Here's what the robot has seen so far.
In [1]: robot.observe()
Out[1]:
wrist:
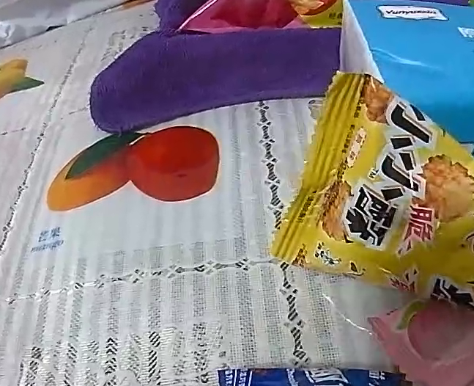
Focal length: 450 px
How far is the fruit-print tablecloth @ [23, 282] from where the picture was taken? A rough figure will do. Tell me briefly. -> Roughly 167 millimetres.
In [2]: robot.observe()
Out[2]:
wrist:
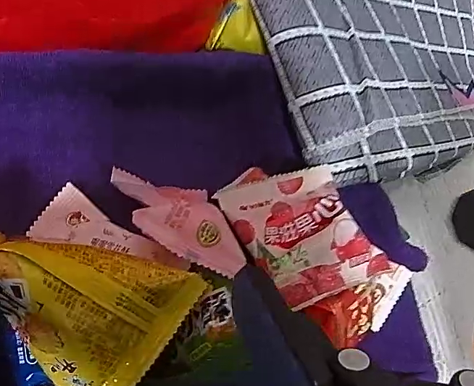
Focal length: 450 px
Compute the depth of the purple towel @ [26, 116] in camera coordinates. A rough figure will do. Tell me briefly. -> 202 millimetres.
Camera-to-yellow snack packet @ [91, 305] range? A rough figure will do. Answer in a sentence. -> The depth is 135 millimetres.
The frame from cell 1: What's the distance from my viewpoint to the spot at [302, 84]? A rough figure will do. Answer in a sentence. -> The camera is 222 millimetres from the spot at [302, 84].
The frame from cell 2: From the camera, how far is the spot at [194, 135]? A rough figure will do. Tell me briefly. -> 252 millimetres from the camera.
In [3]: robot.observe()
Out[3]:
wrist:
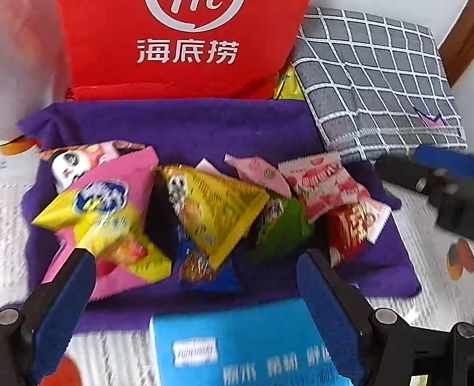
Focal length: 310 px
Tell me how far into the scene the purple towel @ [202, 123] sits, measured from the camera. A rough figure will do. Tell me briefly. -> 319 millimetres or so.
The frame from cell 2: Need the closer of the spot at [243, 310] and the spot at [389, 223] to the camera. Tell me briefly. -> Looks like the spot at [243, 310].
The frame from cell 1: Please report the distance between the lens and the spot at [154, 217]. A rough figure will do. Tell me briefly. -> Approximately 180 millimetres.
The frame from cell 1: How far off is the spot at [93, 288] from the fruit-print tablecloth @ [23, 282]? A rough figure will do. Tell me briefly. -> Roughly 34 millimetres.
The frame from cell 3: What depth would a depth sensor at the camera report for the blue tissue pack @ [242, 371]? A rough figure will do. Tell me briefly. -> 168 millimetres, roughly.
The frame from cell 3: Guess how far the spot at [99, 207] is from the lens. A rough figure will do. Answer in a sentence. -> I'd say 182 millimetres.
